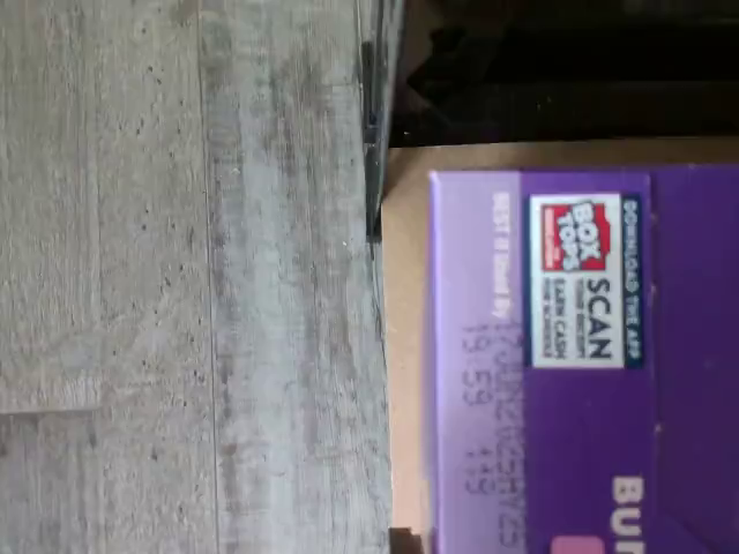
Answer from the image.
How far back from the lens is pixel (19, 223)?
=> About 14.5 inches from the camera.
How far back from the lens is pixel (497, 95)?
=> About 9.8 inches from the camera.
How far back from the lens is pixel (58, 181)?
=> About 14.6 inches from the camera.
